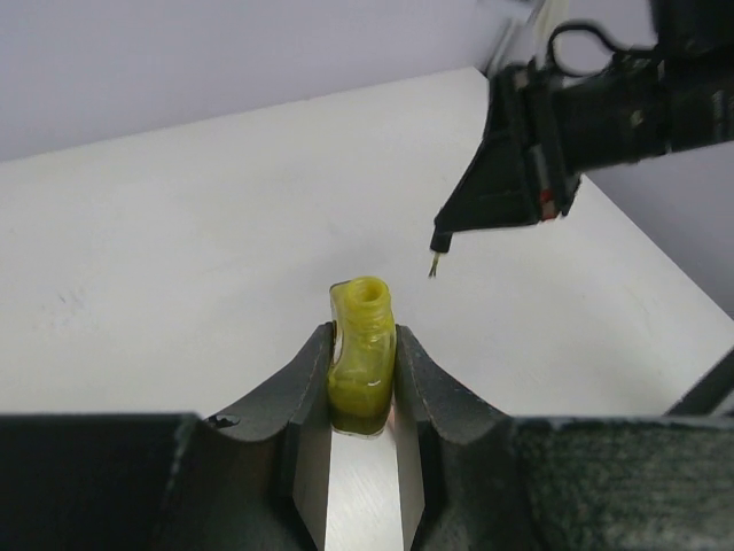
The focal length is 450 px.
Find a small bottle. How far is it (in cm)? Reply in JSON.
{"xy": [362, 364], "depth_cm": 11.6}
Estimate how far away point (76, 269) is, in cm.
51.3
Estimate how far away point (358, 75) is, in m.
0.786
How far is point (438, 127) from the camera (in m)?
0.796
